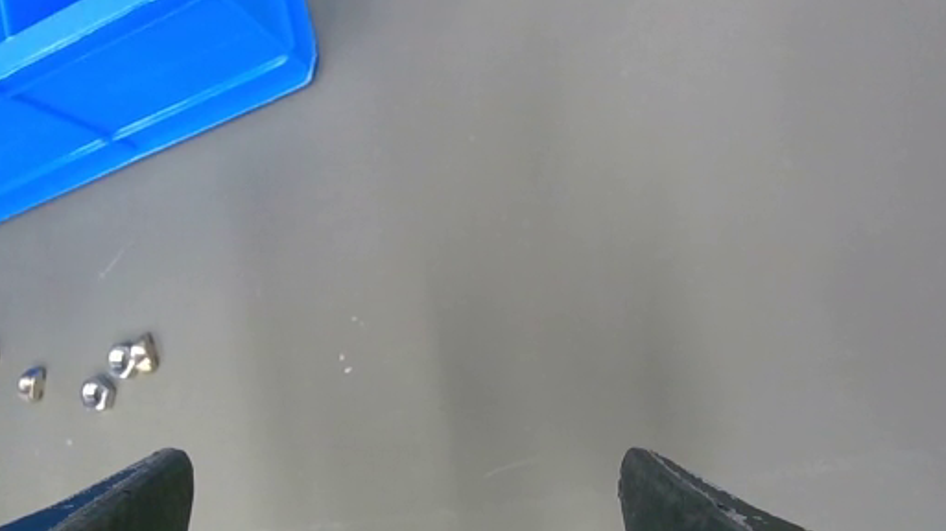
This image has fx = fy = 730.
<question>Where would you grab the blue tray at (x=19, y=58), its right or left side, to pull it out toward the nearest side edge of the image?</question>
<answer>left</answer>
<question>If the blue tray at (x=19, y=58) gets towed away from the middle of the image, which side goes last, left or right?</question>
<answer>right</answer>
